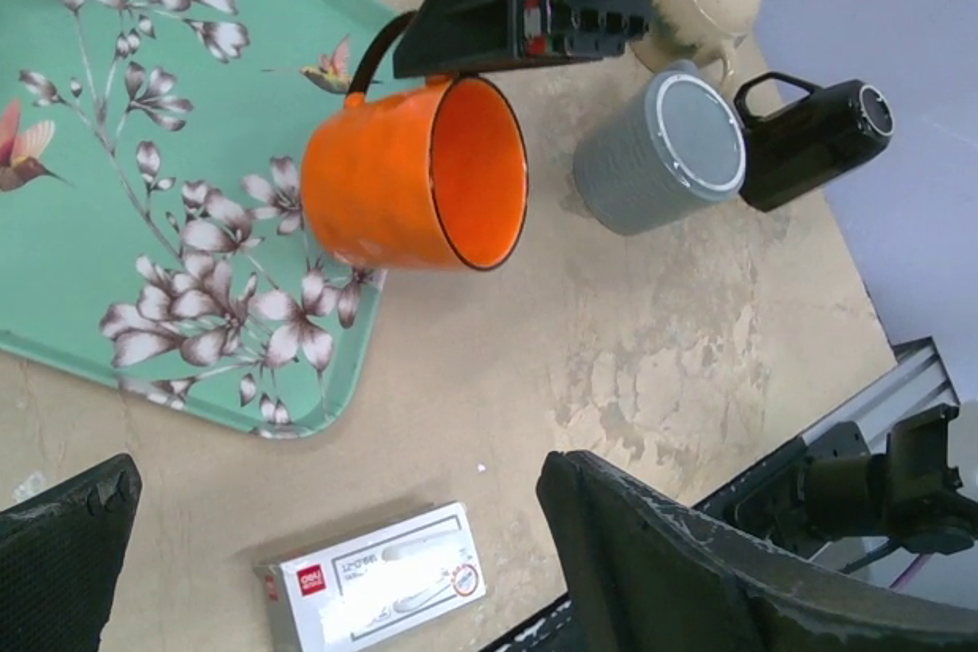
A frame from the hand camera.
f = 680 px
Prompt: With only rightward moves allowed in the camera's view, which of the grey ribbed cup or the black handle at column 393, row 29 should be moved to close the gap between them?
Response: The black handle

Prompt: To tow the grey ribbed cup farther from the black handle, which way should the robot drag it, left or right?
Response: Right

